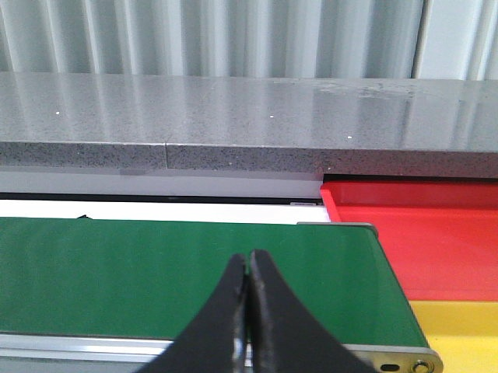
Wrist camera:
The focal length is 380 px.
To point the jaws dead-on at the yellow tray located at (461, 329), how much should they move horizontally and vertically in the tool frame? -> Right by 18.1 centimetres; down by 17.0 centimetres.
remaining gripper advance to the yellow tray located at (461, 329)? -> 17.0 centimetres.
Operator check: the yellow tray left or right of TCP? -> Right.
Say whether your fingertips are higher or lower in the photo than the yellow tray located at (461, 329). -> Higher.
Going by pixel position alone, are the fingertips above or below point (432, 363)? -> Above.
